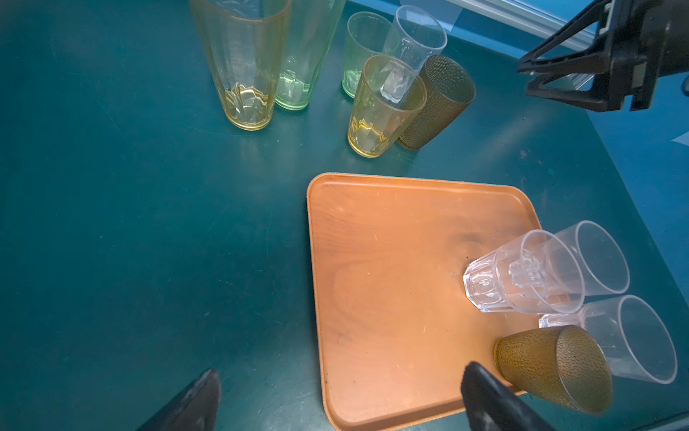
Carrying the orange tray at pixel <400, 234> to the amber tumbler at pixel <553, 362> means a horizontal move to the right in the frame.
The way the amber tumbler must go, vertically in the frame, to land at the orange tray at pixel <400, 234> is up.
